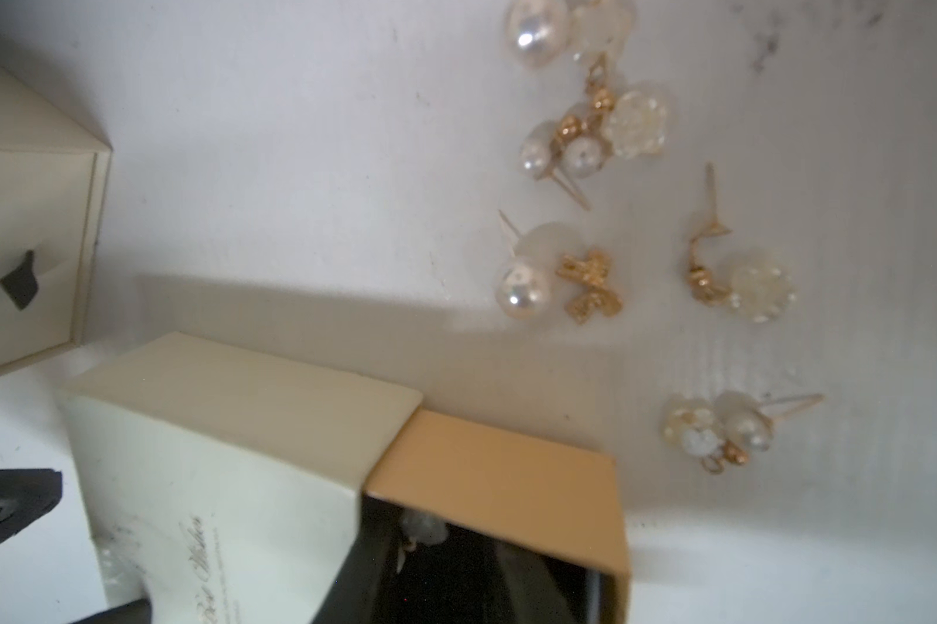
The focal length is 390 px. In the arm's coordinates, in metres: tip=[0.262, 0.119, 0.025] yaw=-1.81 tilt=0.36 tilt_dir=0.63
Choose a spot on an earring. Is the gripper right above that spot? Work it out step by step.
Earring: pixel (717, 433)
Where the gripper would land: (430, 519)
Offset right in the picture ~ 0.061 m
Offset up in the picture ~ 0.022 m
Picture right, in the arm's axes = (cos(yaw), sin(yaw)) = (cos(-1.81), sin(-1.81)) = (-0.237, -0.972)
Picture up, in the arm's axes = (-sin(yaw), cos(yaw)) = (0.972, -0.237)
Move = offset right * picture right + offset up * picture up = 0.061 * (-0.237, -0.972) + 0.022 * (0.972, -0.237) = (0.007, -0.065) m
Goal = tip + move = (0.262, 0.119) + (0.007, -0.065) = (0.269, 0.054) m
Distance to move = sqrt(0.007**2 + (-0.065)**2) = 0.065 m
Lined up (within 0.02 m)? 0.065 >= 0.02, so no
